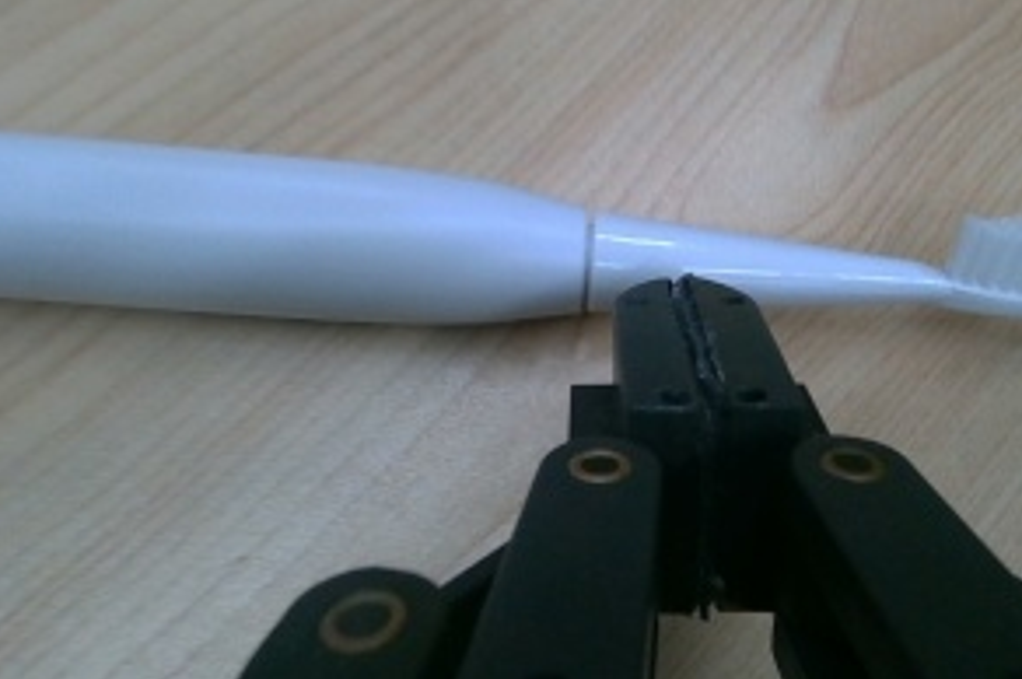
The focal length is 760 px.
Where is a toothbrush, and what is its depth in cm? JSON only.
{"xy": [292, 232], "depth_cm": 11.1}
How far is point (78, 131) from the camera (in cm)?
13.3
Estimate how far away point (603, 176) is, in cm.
13.8
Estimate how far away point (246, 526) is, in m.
0.115
